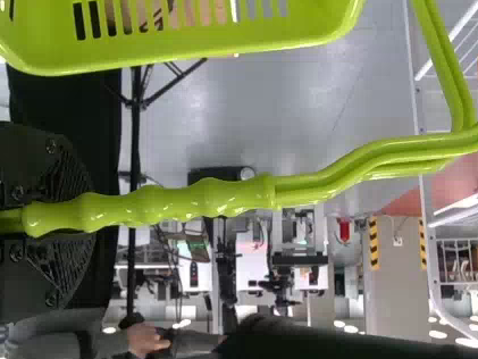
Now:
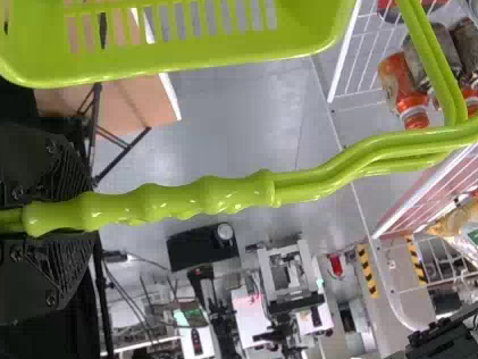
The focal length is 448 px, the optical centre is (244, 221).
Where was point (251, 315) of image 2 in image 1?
[252, 261]
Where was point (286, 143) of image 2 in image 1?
[332, 102]
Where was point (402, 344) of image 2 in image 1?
[390, 319]
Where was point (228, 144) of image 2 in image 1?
[275, 91]
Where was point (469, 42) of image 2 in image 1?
out of view
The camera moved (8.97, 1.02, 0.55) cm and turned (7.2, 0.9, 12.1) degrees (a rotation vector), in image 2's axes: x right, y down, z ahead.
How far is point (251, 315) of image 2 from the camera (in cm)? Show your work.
In image 1: (252, 261)
Lens distortion: small
With the camera's turn undone = (252, 261) rotated by (-7.2, -0.9, -12.1) degrees = (259, 316)
Shift in x = 259 - 251 = 8 px, too small to triangulate
Estimated depth ≈ 495.1 cm
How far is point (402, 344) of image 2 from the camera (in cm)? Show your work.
In image 1: (390, 319)
Lens distortion: small
With the camera's turn undone = (390, 319) rotated by (-7.2, -0.9, -12.1) degrees = (411, 345)
Shift in x = 411 - 402 = 9 px, too small to triangulate
Estimated depth ≈ 500.0 cm
